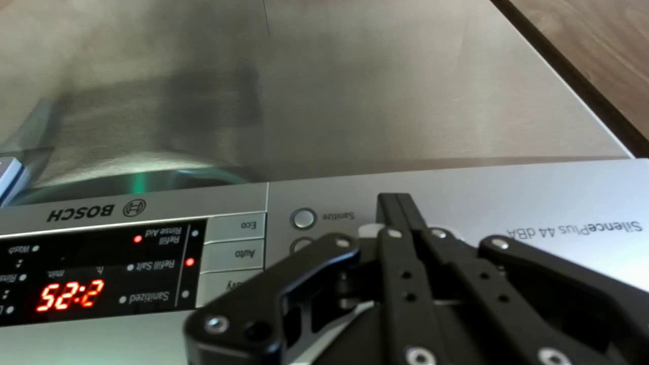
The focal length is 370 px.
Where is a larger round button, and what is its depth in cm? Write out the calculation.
Position in the image: (302, 217)
Edges: (290, 218), (316, 218)
Size in the image = 316 − 290 = 26 px
Real size ≈ 1.3 cm
Depth = focal length × real size ÷ size in the image = 370 × 1.3 ÷ 26 = 18.5 cm
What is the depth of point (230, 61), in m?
0.347
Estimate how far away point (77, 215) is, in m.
0.195
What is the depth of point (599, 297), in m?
0.095
